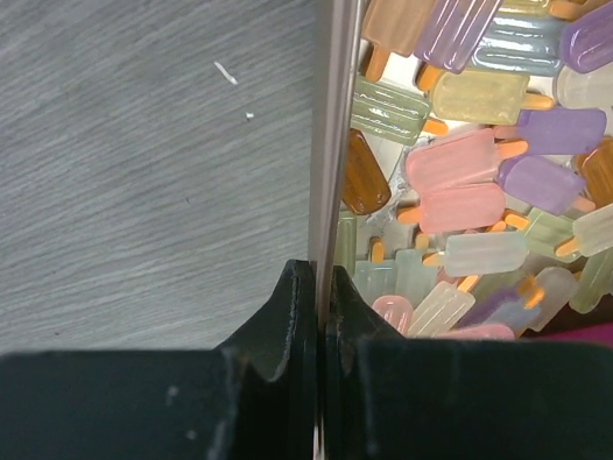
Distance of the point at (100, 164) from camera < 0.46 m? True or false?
True
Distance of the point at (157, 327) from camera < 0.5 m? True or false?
True
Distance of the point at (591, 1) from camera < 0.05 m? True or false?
False
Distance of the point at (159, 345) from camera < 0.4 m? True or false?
True
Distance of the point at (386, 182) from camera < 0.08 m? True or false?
False
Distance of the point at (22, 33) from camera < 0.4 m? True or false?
True
